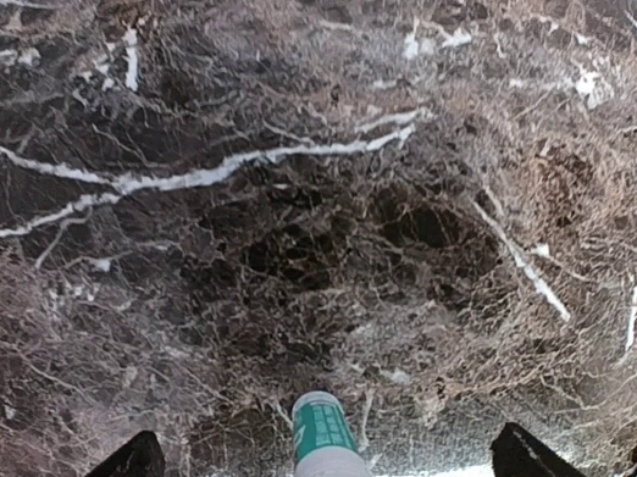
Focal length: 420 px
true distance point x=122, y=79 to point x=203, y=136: 58 mm
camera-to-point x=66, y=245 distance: 183 mm
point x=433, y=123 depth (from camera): 200 mm
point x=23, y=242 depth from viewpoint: 181 mm
